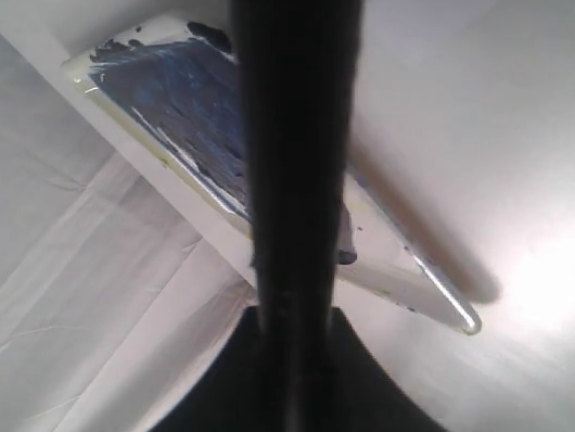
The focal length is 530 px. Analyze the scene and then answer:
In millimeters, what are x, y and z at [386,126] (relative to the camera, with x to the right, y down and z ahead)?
(30, -27, 163)

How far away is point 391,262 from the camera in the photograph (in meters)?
0.269

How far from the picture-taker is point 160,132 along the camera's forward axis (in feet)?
1.190

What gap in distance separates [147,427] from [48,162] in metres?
0.636

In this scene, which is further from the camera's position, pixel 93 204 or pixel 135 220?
pixel 135 220

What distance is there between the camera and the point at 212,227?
640 millimetres

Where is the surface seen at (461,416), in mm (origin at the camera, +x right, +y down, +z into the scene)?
(175, 201, 548)

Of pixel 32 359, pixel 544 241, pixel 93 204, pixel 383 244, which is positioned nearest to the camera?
pixel 544 241

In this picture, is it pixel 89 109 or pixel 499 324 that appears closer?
pixel 499 324

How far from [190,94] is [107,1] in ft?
0.171

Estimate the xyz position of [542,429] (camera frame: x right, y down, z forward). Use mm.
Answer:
(170, 141, 362)

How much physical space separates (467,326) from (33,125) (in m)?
0.530

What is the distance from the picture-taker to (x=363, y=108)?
0.162 m

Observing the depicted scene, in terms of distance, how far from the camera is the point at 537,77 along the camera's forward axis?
107 mm

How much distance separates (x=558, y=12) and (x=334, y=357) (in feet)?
0.228

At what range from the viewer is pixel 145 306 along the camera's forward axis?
2.910ft

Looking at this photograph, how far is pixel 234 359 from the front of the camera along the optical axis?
3.44 inches

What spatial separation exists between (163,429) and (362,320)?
423 millimetres

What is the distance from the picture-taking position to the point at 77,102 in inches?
20.04

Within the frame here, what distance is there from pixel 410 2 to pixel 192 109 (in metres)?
0.173

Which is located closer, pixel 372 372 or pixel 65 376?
pixel 372 372

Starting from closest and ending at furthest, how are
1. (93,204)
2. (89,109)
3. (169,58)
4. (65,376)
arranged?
(169,58) < (89,109) < (93,204) < (65,376)

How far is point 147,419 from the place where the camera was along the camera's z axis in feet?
3.427
